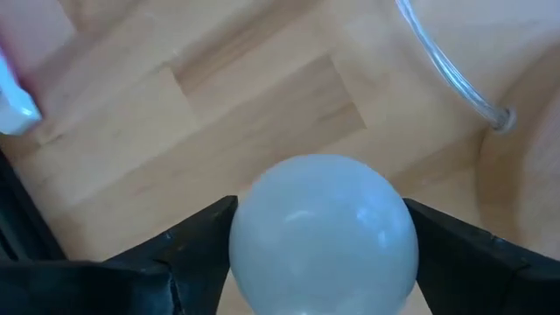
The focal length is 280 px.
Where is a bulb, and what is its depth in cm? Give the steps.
Position in the image: (324, 245)
Edge pixels: (230, 234), (415, 234)
Size in the image = 415 - 230 = 185 px
Real size: about 5.3 cm
Distance = focal length * real size / size in the image = 280 * 5.3 / 185 = 8.0 cm
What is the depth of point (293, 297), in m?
0.07
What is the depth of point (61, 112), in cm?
18.0
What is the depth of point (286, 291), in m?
0.07
